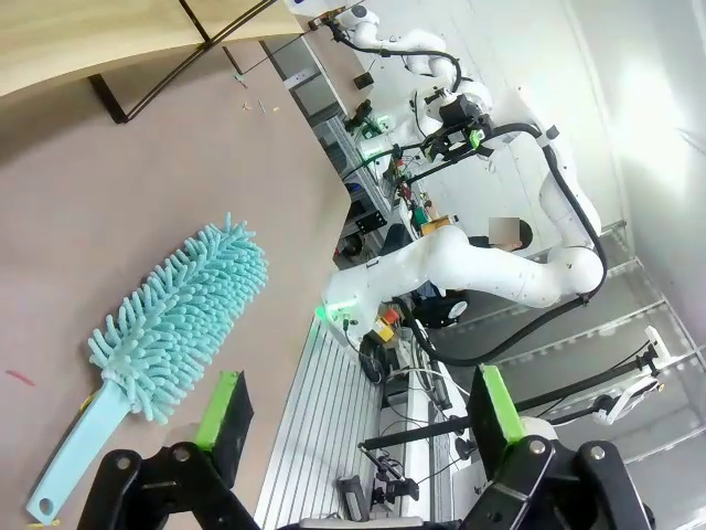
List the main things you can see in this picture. Duster, table, white robot arms, black gripper fingers, cables, shelving, a person.
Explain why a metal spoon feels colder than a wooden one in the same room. Metal conducts heat away from your hand faster than wood does, so it feels colder even at the same temperature.
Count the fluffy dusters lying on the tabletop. There is one fluffy duster on the tabletop.
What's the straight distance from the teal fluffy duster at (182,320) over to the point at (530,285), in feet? 2.7
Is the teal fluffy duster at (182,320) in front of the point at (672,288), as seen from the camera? yes
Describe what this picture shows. A gripper's view of a workshop or lab shows a light blue fluffy duster on a brownish tabletop, with white robot arms and a person in the background.
